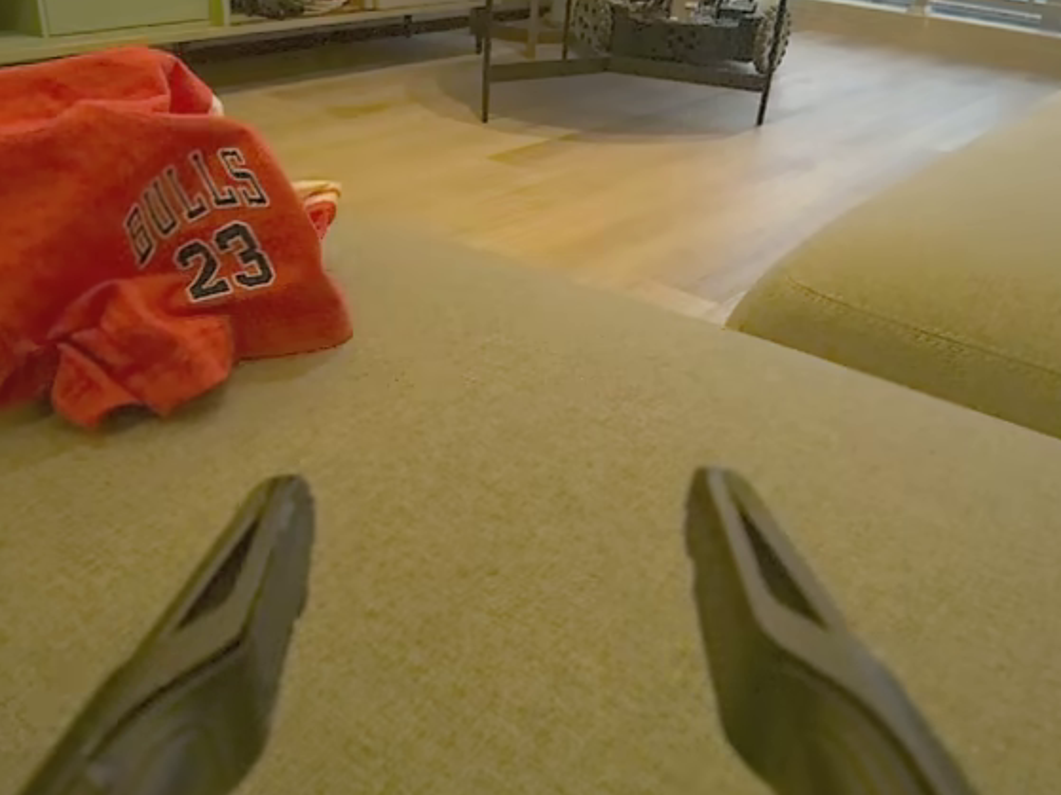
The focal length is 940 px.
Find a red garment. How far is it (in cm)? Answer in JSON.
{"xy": [48, 213], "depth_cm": 33.0}
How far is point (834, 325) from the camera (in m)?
0.61
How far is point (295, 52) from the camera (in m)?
2.84
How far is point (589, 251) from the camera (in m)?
1.60
